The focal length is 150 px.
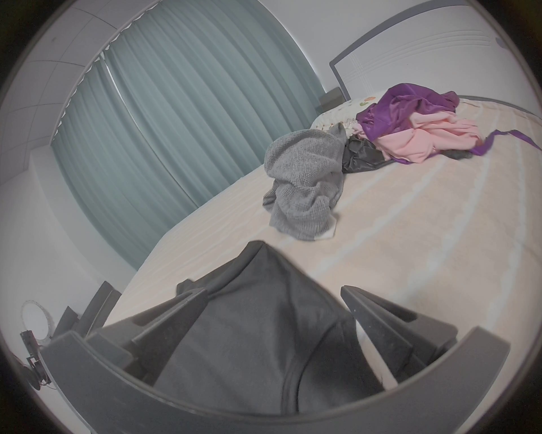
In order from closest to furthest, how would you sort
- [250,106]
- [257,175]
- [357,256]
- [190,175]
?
[357,256] < [257,175] < [250,106] < [190,175]

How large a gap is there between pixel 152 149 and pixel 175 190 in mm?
478

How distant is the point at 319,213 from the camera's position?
16.8 centimetres

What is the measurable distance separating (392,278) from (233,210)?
463 millimetres

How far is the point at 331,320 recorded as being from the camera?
9.7 centimetres

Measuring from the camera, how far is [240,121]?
115.0 centimetres

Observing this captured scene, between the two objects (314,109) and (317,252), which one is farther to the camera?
(314,109)

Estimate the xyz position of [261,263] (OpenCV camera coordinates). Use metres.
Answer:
(-0.012, 0.059, 0.180)

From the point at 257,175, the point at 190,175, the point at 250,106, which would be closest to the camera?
the point at 257,175

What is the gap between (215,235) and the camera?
1.315 feet

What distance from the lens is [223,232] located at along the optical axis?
1.260ft

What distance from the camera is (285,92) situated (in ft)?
3.638

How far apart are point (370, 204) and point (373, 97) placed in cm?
61.7

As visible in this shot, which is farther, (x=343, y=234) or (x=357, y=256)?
(x=343, y=234)

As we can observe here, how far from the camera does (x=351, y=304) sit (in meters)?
0.077

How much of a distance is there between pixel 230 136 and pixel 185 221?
2.730 feet

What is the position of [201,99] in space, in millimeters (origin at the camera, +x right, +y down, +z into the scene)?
(-615, -1038, 1000)

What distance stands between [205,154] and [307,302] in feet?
4.713

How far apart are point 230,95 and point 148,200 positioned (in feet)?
4.425

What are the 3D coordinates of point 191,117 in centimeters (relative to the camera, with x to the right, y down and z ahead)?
(-71.6, -89.6, 105.6)

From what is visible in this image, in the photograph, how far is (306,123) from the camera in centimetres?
128.2

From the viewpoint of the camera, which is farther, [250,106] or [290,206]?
[250,106]

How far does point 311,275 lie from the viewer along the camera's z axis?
5.97 inches
